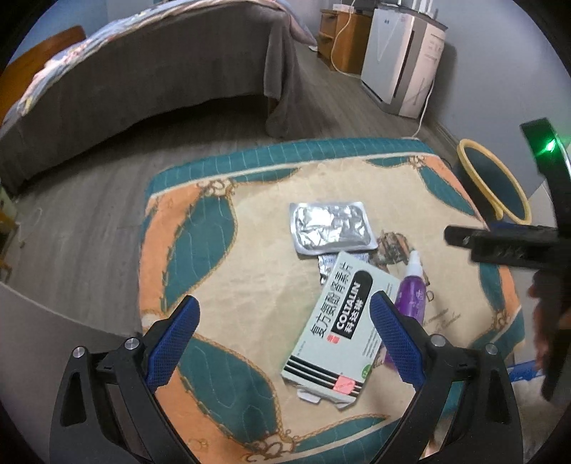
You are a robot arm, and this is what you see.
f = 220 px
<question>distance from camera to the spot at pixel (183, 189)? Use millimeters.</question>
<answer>Roughly 262 millimeters from the viewpoint.</answer>
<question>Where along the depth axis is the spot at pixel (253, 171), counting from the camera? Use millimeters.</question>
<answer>The depth is 284 millimeters.</answer>
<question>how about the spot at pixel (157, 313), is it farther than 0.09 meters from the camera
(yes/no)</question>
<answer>Yes</answer>
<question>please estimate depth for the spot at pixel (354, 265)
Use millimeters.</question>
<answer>About 201 millimeters.</answer>
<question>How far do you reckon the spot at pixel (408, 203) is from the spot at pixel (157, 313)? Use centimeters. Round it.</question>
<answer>Just about 35 centimeters.</answer>
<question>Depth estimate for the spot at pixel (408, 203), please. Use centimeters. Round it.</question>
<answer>About 28 centimeters.</answer>
